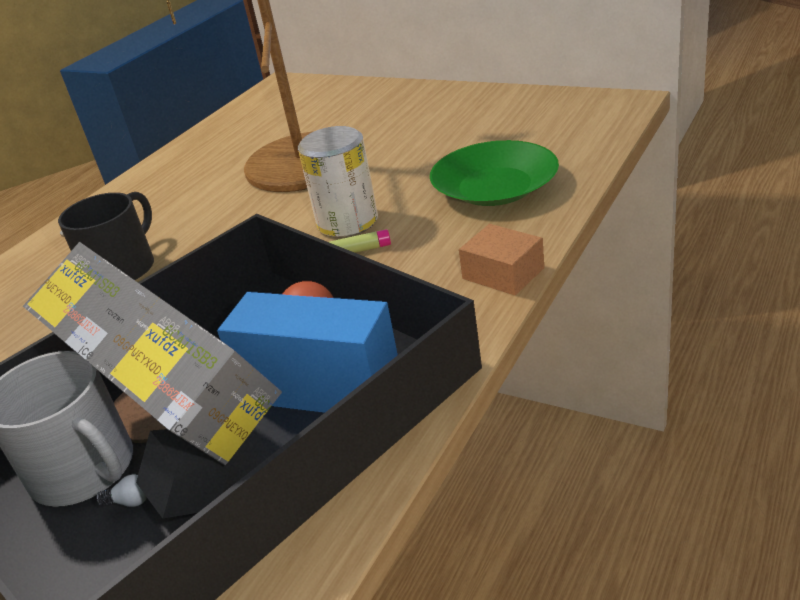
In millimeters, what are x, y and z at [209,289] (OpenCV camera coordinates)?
(-199, -11, 870)

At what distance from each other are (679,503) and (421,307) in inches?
33.53

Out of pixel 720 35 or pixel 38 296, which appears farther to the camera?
pixel 720 35

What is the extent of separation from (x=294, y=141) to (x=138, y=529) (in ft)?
2.028

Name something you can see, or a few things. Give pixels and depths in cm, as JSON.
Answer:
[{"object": "mug", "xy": [113, 234], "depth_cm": 92.5}, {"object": "plate", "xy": [494, 171], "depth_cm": 103.8}]

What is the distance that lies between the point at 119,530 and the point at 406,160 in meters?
0.630

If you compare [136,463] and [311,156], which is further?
[311,156]

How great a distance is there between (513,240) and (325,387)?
0.259 meters

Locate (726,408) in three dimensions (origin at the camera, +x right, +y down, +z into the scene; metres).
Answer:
(0.609, 0.202, 1.555)

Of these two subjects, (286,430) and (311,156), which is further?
(311,156)

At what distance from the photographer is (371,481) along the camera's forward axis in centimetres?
65.4

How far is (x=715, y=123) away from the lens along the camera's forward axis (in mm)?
2500

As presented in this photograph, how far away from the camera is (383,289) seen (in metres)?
0.783

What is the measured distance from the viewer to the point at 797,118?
2.446 m

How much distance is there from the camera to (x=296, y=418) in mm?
723

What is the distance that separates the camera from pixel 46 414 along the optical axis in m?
0.720

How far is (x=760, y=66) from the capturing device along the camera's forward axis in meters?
2.786

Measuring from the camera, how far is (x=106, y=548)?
636 millimetres
